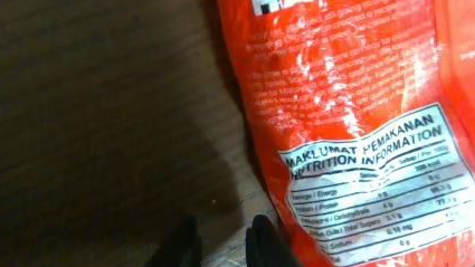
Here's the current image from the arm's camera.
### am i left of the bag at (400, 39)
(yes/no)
yes

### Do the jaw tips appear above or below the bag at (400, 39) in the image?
In the image, the jaw tips are below the bag at (400, 39).

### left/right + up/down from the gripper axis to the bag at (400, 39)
Move the gripper 43 mm right and 49 mm up.

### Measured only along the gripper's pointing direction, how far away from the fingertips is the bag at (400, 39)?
12 mm ahead.

